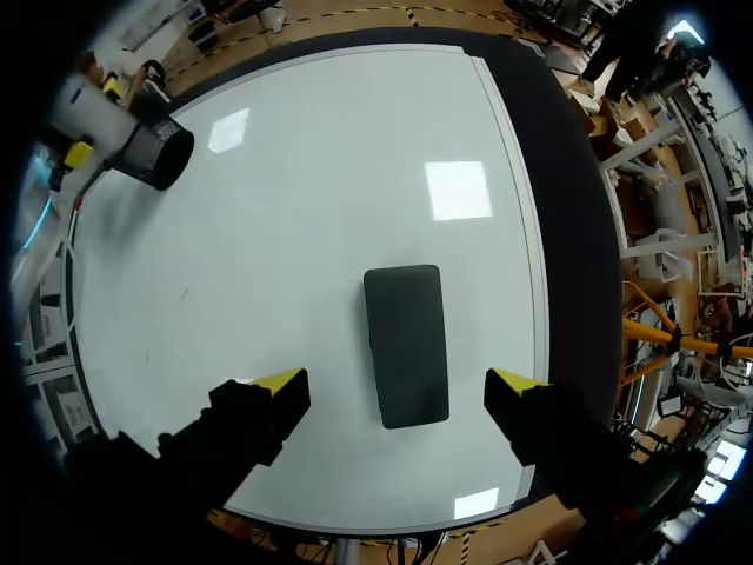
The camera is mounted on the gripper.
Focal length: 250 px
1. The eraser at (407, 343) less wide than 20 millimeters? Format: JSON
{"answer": false}
